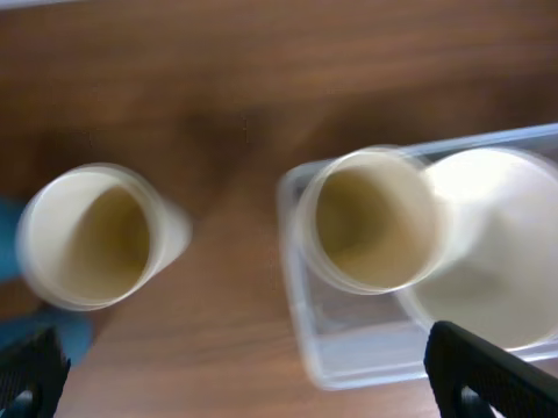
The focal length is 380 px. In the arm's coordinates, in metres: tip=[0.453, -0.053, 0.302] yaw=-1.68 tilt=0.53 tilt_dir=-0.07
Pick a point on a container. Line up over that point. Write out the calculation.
Container: pixel (360, 340)
Spot straight below the gripper: (255, 262)
Gap right in the image ≈ 0.114 m
Gap up in the image ≈ -0.081 m
Image right, in the arm's axes = (cos(yaw), sin(yaw)) = (cos(-1.68), sin(-1.68)) = (-0.109, -0.994)
Image up, in the arm's axes = (-sin(yaw), cos(yaw)) = (0.994, -0.109)
Move = gap right * image right + gap up * image up = 0.114 * (-0.109, -0.994) + (-0.081) * (0.994, -0.109) = (-0.093, -0.104) m
Goal = tip + move = (0.453, -0.053) + (-0.093, -0.104) = (0.360, -0.157) m
Distance to move = sqrt((-0.093)^2 + (-0.104)^2) = 0.140 m
Lined up to begin with (within 0.02 m)? 0.140 >= 0.02, so no
